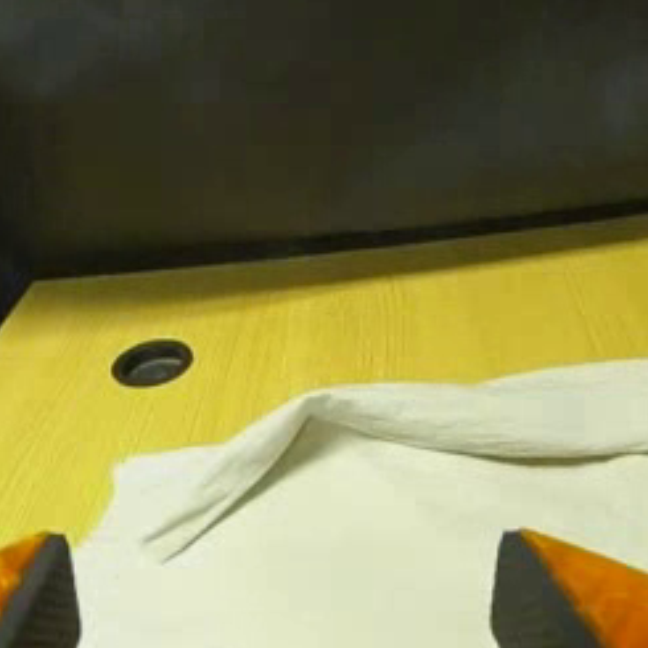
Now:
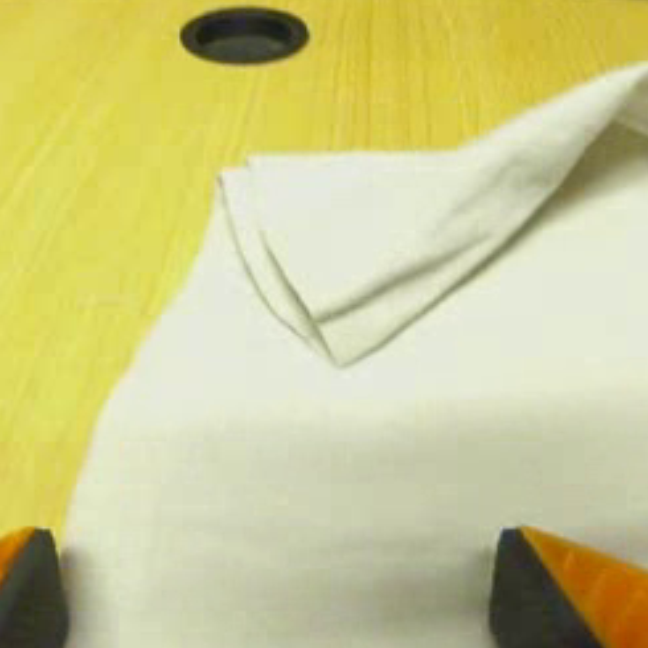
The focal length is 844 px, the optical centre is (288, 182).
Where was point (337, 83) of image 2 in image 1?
[205, 391]
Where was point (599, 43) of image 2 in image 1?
[393, 330]
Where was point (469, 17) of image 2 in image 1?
[301, 322]
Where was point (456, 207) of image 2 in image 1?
[204, 483]
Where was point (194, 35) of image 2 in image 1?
[121, 366]
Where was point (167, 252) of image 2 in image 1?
[88, 512]
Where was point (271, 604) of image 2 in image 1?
out of view
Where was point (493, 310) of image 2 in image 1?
[242, 532]
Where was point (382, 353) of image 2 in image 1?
[181, 558]
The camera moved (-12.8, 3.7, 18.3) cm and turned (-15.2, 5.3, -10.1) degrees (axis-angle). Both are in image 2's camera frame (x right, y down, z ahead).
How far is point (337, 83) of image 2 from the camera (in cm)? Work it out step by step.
In image 1: (205, 391)
Lens distortion: too large to triangulate
Depth by eye ~ 31.2 cm
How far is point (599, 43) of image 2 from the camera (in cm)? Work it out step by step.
In image 1: (393, 330)
Lens distortion: too large to triangulate
Depth by eye ~ 34.9 cm
